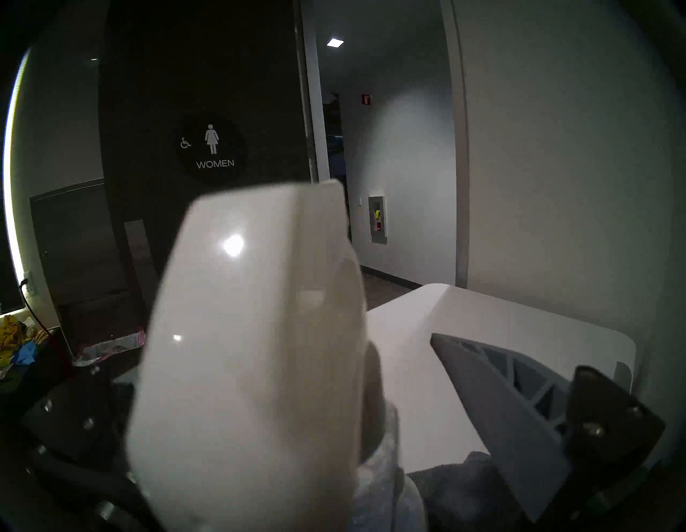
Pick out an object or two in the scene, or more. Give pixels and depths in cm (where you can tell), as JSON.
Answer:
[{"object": "dark cloth", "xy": [457, 478]}, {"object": "WOMEN sign", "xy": [210, 147], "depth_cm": 104.0}]

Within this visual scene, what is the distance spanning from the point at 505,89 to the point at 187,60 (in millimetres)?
1187

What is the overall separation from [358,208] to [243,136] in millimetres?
2710

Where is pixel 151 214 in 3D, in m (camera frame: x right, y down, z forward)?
(-0.772, -0.213, 0.966)

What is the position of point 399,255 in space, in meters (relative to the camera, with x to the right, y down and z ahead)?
(0.711, -0.138, 3.197)

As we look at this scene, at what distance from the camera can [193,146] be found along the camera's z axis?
100.0 centimetres

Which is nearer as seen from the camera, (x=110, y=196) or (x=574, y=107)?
(x=574, y=107)

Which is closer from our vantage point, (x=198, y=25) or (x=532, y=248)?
(x=532, y=248)

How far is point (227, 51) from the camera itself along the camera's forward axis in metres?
0.99

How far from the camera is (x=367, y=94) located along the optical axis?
9.662 feet

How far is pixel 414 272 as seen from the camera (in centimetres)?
302.8

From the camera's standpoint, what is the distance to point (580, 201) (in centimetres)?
41.2

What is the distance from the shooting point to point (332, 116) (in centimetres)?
367.2

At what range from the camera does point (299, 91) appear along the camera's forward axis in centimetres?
122.0

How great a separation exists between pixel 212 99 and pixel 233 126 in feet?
0.45

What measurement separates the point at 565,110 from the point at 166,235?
4.305 feet

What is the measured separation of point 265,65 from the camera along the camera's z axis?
1.10m
